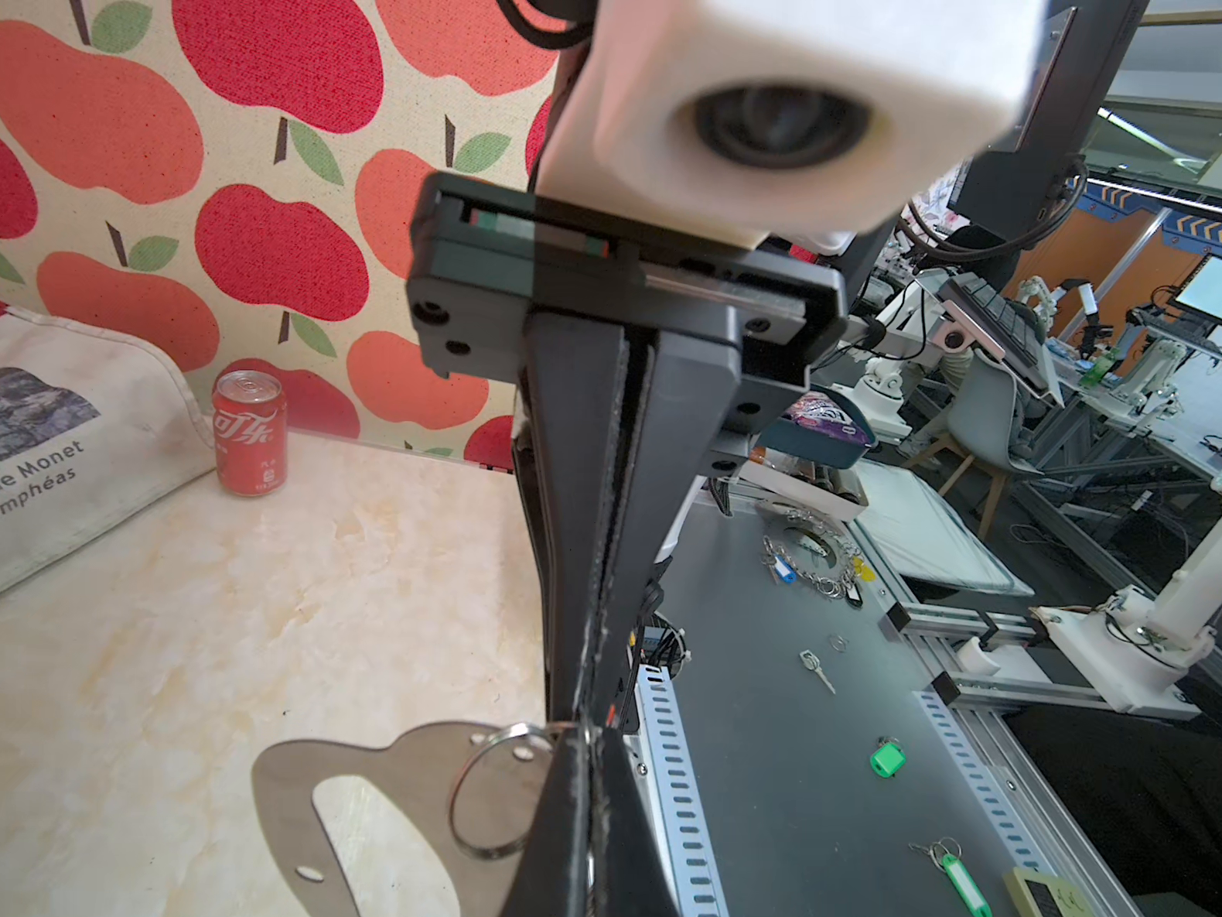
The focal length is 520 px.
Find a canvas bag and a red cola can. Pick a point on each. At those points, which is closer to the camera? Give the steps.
Canvas bag: at (19, 439), depth: about 43.4 cm
Red cola can: at (251, 411), depth: about 50.8 cm
Compare the depths: 43.4 < 50.8
Closer to the camera: canvas bag
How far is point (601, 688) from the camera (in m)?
0.102
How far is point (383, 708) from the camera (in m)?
0.440
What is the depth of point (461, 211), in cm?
11.0
